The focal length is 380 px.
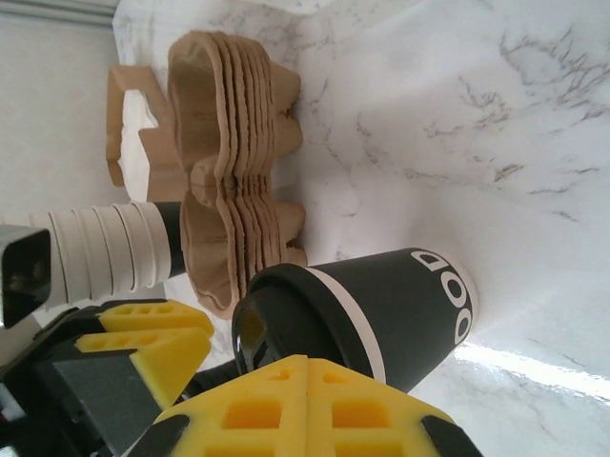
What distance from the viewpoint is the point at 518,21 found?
171mm

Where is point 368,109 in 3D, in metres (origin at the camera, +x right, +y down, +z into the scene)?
(0.043, -0.082, 0.251)

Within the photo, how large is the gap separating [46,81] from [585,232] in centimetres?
84.5

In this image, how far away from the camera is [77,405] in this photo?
181 millimetres

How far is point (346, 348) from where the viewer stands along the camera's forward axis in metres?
0.136

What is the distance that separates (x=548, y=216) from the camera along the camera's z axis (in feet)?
0.577

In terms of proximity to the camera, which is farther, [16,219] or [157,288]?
[157,288]

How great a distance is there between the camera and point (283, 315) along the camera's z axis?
147 mm

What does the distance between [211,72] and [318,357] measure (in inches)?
9.63

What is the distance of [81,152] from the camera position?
2.356ft

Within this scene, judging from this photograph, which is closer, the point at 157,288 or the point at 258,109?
the point at 258,109

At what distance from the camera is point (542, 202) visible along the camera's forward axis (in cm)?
17.7

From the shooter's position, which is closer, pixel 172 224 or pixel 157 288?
pixel 172 224

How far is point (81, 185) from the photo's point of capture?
0.717 m

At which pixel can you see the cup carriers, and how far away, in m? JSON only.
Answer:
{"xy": [238, 201], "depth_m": 0.275}

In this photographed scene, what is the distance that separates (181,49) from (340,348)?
0.246 m

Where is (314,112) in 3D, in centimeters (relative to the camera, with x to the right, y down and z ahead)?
(0.7, -9.4, 29.5)

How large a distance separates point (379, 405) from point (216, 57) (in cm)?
23.1
